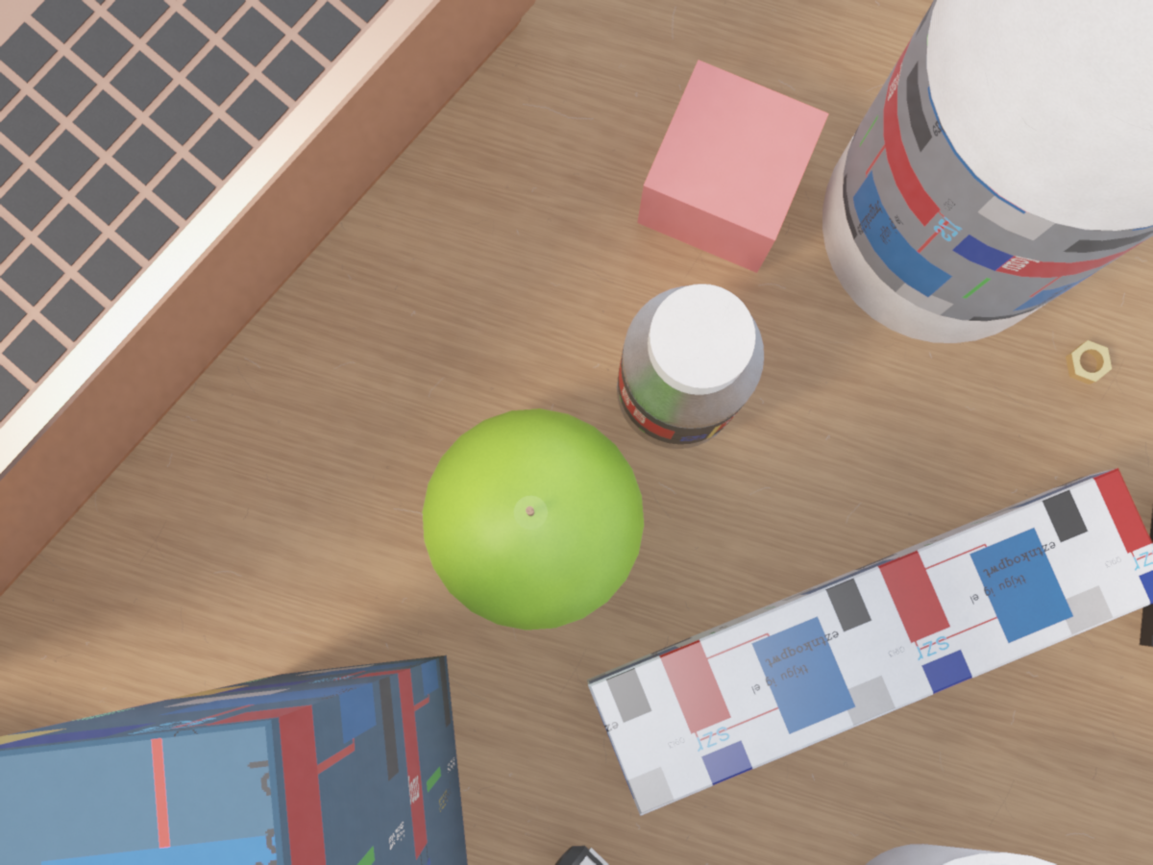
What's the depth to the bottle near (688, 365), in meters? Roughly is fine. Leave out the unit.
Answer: 0.41
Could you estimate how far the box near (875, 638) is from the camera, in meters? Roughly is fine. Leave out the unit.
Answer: 0.47
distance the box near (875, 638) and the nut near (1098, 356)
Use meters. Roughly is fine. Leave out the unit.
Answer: 0.14
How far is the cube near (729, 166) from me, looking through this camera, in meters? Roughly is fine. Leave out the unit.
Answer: 0.48
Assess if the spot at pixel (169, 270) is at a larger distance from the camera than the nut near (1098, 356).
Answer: no
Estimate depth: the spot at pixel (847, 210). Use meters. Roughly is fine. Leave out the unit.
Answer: 0.48
